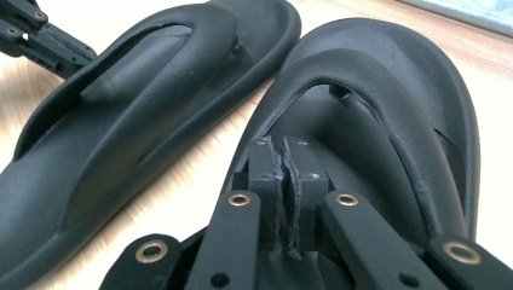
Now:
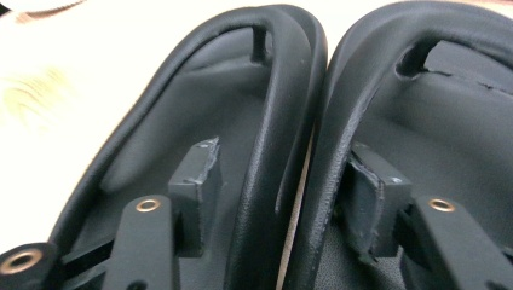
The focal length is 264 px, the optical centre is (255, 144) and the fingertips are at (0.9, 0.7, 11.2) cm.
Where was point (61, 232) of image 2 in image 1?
[44, 201]
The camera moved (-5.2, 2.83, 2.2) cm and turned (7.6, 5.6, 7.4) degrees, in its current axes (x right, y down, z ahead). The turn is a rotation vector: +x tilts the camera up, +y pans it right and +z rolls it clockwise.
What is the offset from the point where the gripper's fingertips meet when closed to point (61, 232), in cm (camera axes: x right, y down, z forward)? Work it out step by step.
Same point in image 1: (44, 201)
Lens distortion: small
Corrected for the turn = (44, 201) rotated by (-7.6, -5.6, -7.4) degrees = (-1, 279)
Parallax in x = -1 - 61 = -62 px
Pixels from centre = -1 - 255 = -256 px
Depth = (focal length * move right - pixels from centre * move ahead) / parallax = (264 * (-5.2) - (-256) * 2.2) / (-62) = (-1372.8 - (-563.2)) / (-62) = -809.6 / (-62) = 13.1 cm
Right of the camera: about -9.8 cm
Down from the camera: about 4.4 cm
Offset = (right, down, depth) - fingertips = (-9.8, 4.4, 13.1) - (0.9, 0.7, 11.2) = (-10.7, 3.7, 1.9) cm
Would closing now pinch that exact spot? no
